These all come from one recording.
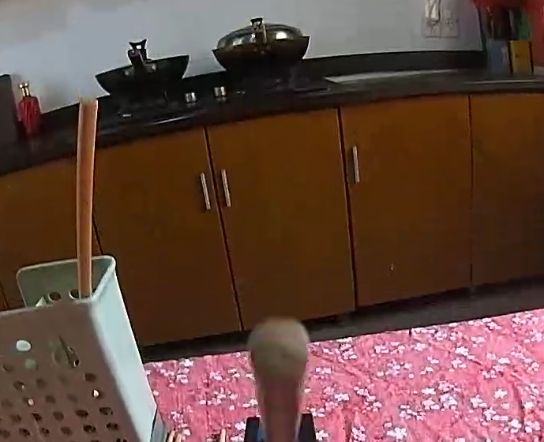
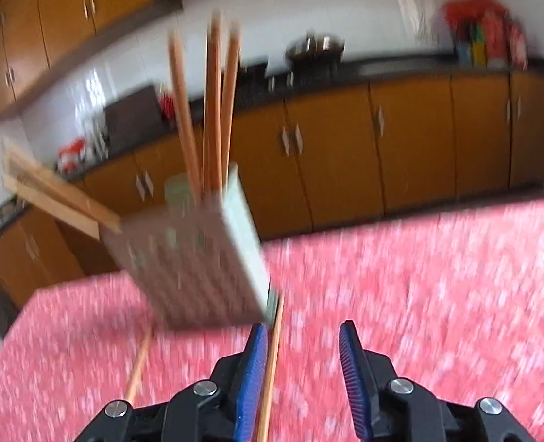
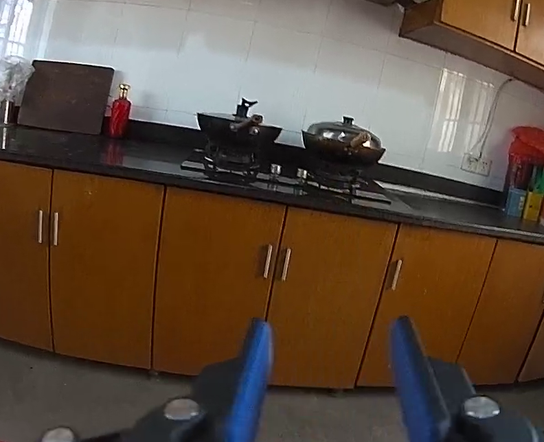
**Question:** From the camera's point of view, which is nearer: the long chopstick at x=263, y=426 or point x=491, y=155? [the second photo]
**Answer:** That's the long chopstick at x=263, y=426.

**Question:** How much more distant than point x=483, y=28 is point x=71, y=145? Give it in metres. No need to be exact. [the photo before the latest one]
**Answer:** Just about 0.7 meters.

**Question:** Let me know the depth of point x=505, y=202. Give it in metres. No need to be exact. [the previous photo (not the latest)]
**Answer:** The depth is 1.3 meters.

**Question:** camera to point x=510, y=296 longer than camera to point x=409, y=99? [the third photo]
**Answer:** no

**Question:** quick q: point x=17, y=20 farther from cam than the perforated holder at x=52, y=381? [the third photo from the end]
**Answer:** yes

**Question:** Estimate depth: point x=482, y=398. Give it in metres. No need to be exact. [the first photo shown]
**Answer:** Roughly 0.3 meters.

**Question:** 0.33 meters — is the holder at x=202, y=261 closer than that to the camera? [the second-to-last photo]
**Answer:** yes

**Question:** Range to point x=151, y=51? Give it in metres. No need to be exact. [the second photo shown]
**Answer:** It's roughly 1.6 meters from the lens.

